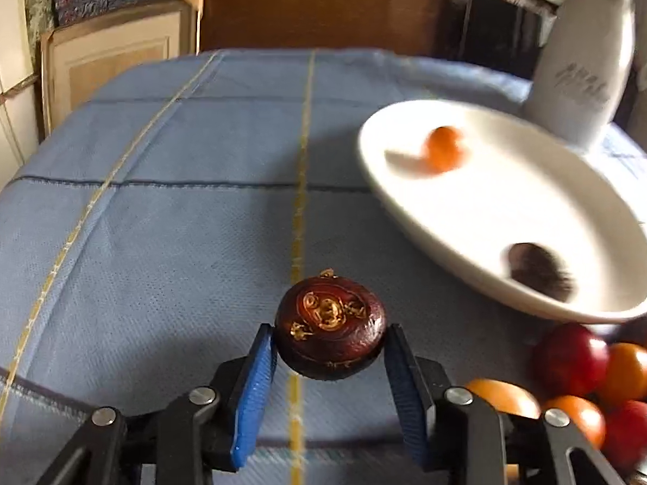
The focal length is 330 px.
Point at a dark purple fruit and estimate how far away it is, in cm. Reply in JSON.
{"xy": [329, 323], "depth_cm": 11.1}
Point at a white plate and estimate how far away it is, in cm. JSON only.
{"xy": [519, 186], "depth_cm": 25.5}
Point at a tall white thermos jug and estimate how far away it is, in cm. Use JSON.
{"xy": [579, 78], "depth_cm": 30.5}
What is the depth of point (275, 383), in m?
0.137
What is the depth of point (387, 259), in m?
0.192
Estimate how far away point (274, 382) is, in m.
0.137
